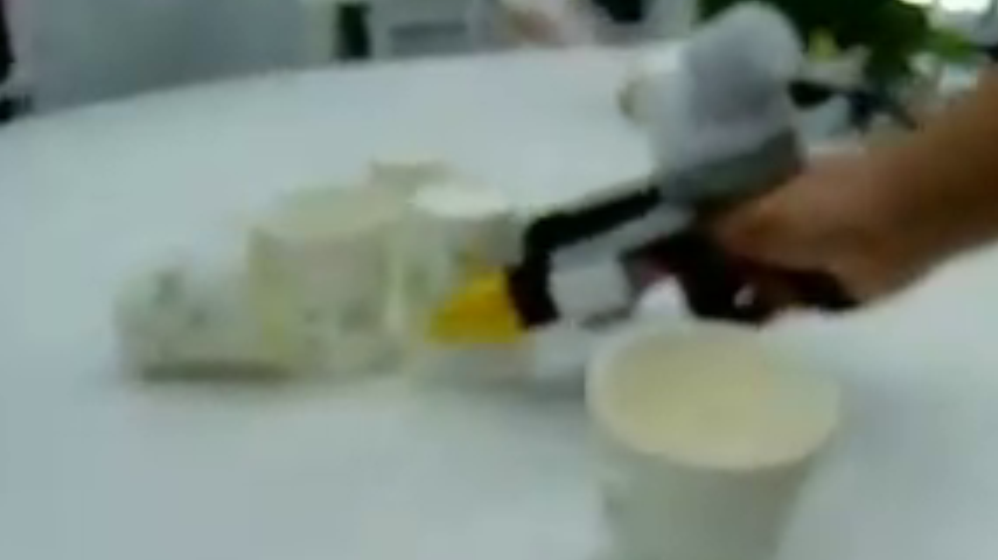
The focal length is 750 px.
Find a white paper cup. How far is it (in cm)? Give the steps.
Position in the image: (712, 425)
Edge pixels: (598, 433), (785, 522)
Span in pixels = √((785 - 598)² + (522 - 433)²) = 207 px
True span ≈ 5.8 cm
Depth = focal length × true span / span in pixels = 750 × 5.8 / 207 = 21.0 cm
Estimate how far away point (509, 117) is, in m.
0.855
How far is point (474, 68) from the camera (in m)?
1.156
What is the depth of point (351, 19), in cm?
272.2
